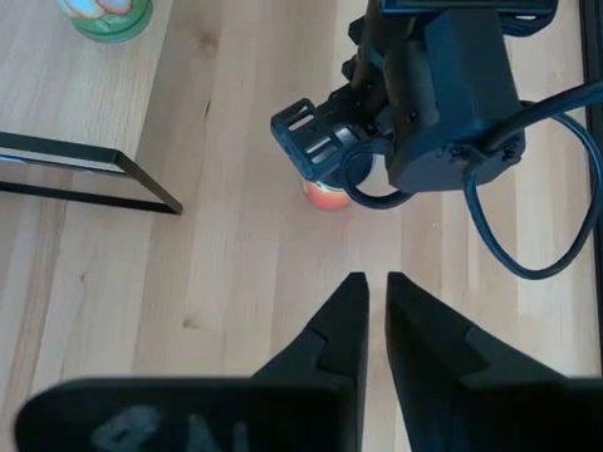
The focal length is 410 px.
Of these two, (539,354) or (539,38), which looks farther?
(539,38)

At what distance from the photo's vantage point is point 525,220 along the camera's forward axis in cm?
47.8

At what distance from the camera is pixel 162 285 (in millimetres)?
453

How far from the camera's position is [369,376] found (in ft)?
1.450

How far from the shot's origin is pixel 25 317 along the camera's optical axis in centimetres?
44.4

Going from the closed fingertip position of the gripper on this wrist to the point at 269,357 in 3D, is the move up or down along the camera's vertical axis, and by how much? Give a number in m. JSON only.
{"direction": "down", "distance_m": 0.123}

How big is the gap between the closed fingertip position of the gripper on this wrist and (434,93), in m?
0.114

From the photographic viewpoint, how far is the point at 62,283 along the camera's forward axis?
0.451m

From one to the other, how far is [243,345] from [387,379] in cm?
16.2

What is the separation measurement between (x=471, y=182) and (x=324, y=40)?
1.245 ft

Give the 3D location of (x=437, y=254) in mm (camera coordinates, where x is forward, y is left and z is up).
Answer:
(468, -160, -33)

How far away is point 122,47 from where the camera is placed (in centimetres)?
34.2

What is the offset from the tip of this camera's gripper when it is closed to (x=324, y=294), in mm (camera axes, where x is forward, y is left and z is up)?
(348, -9, -58)

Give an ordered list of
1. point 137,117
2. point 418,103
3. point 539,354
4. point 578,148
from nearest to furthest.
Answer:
point 418,103 → point 137,117 → point 539,354 → point 578,148

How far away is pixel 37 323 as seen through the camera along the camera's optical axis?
443 mm

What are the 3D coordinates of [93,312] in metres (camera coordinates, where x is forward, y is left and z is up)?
(0.446, 0.220, -0.092)

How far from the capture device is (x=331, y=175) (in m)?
0.304

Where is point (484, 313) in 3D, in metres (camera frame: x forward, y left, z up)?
(0.457, -0.212, -0.101)

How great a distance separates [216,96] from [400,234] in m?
0.273

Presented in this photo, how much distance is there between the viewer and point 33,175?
1.552ft

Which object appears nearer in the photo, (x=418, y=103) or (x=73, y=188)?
(x=418, y=103)

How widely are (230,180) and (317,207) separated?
105mm

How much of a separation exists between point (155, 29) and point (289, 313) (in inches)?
11.86

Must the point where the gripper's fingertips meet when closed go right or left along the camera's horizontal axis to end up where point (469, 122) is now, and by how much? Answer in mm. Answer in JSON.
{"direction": "right", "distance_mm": 53}

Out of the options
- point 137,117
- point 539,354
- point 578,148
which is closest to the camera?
point 137,117

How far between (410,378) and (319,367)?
0.030 metres

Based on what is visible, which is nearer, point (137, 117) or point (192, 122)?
point (137, 117)
